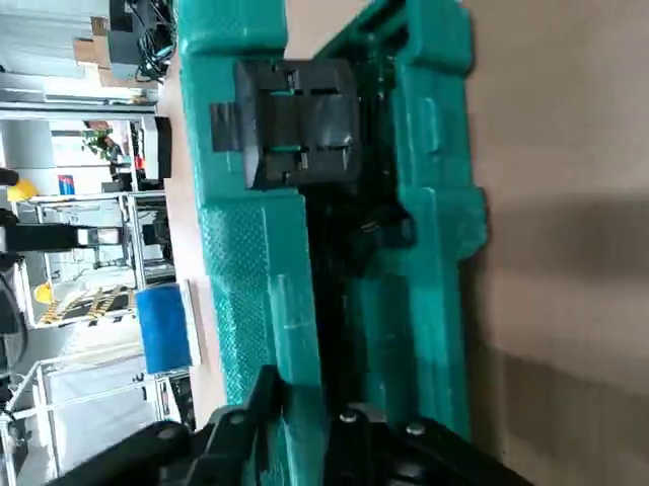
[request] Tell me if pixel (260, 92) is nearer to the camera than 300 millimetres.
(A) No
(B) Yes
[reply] (B) Yes
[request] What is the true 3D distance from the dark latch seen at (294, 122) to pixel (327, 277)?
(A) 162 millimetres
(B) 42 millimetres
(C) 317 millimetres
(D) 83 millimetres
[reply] (D) 83 millimetres
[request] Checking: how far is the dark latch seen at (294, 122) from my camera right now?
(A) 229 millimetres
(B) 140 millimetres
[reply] (B) 140 millimetres
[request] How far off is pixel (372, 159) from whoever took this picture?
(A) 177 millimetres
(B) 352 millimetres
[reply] (A) 177 millimetres
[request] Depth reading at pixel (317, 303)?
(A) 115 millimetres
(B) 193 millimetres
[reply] (B) 193 millimetres
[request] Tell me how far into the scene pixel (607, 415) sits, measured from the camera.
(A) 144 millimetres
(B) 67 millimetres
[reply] (A) 144 millimetres
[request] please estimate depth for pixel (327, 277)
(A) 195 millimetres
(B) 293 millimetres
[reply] (A) 195 millimetres
